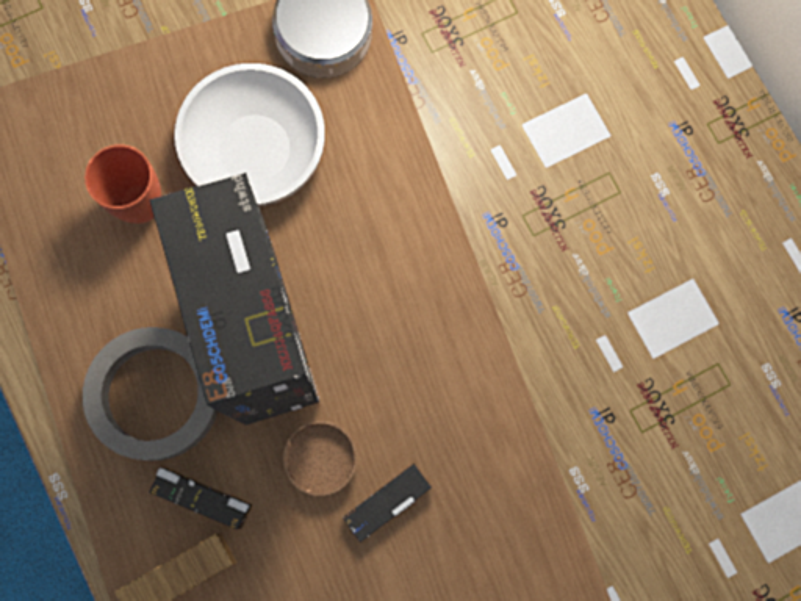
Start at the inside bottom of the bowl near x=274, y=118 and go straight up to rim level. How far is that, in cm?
4

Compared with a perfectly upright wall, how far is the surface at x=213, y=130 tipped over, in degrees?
58

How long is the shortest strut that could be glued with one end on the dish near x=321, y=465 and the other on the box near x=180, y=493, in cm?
4

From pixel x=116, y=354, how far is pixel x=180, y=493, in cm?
12

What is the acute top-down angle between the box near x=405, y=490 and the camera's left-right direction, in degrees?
37

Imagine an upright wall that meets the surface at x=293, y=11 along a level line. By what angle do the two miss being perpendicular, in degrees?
0

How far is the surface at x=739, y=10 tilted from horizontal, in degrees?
90

